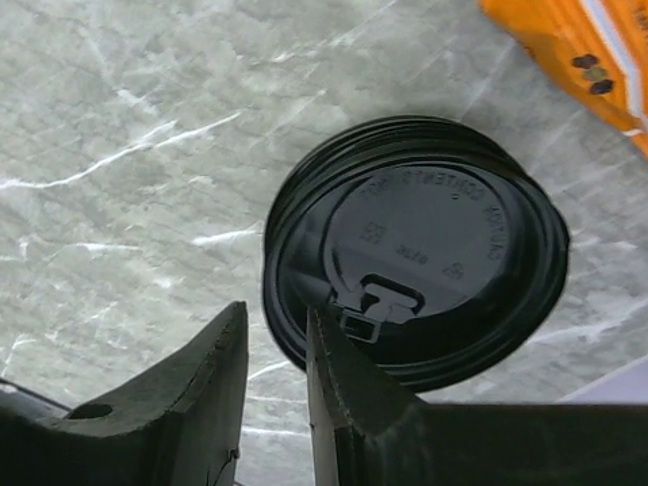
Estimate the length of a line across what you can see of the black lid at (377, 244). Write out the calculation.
Physical size ≈ 9.2 cm
Edges: (268, 222), (563, 282)
Size in pixels = √((563 − 268)² + (282 − 222)²) = 301 px
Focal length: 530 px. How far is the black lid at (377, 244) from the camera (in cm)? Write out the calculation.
Distance from the camera = focal length × physical size ÷ size in pixels = 530 × 9.2 ÷ 301 = 16.2 cm
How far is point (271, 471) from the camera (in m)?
0.314
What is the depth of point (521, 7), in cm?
11.3
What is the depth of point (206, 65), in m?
0.165
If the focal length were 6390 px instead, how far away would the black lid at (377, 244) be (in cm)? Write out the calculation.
Distance from the camera = focal length × physical size ÷ size in pixels = 6390 × 9.2 ÷ 301 = 195.3 cm
